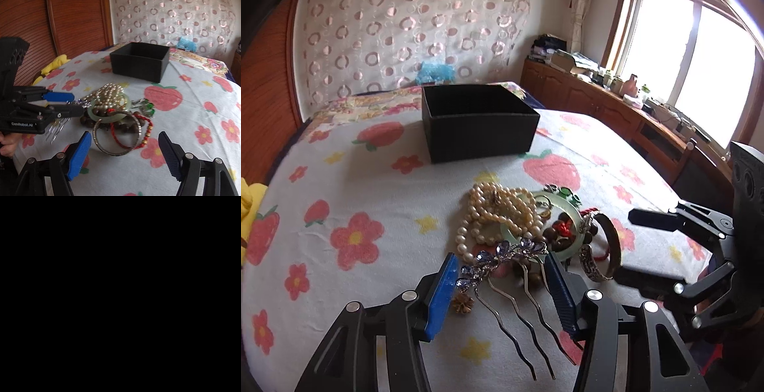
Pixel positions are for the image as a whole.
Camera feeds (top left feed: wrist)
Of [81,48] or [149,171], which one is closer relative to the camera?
[149,171]

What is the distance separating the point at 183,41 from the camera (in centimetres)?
156.7

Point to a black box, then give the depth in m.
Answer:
[140, 62], 0.228 m

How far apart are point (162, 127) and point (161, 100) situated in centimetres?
5.9

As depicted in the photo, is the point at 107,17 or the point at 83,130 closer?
the point at 83,130

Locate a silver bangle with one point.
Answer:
(118, 133)

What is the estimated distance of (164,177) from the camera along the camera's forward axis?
9.9cm

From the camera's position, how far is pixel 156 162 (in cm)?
11.6

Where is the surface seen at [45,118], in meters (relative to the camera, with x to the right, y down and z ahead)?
(-0.082, 0.021, 0.101)

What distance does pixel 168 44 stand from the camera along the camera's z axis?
1775 millimetres

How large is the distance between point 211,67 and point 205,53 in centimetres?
89.1

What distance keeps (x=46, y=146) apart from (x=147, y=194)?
0.17m

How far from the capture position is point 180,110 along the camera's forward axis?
6.85 inches

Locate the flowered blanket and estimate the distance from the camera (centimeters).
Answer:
(206, 109), 16.5 centimeters

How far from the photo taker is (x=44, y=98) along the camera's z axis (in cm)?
16.3

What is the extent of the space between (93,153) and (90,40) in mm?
1227

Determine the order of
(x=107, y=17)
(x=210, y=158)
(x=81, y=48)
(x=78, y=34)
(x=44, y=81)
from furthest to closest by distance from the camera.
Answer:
(x=107, y=17) → (x=81, y=48) → (x=78, y=34) → (x=44, y=81) → (x=210, y=158)

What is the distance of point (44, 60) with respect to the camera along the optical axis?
740 mm

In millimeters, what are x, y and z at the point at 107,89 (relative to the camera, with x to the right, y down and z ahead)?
(-24, -16, 206)

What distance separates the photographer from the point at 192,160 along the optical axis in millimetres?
59
